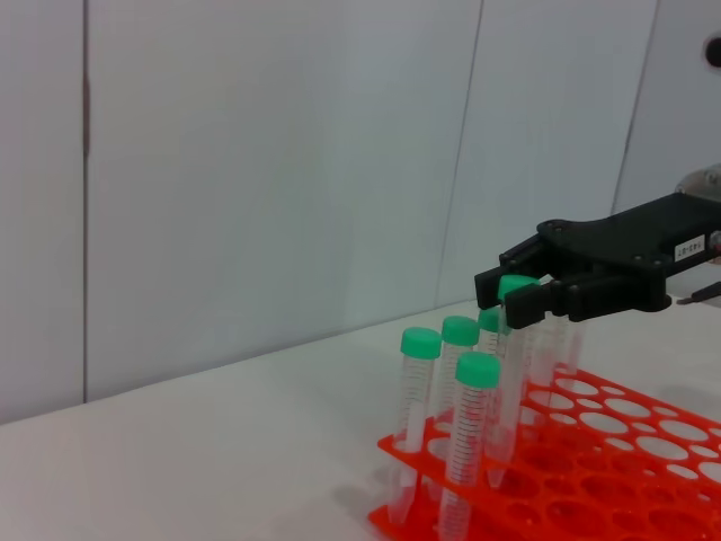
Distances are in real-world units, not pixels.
spatial distance the point at (82,114) to the point at (297,496)	26.7 cm
3D distance between the point at (334,234) and the rack at (587,451)	29.4 cm
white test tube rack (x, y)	not in this picture
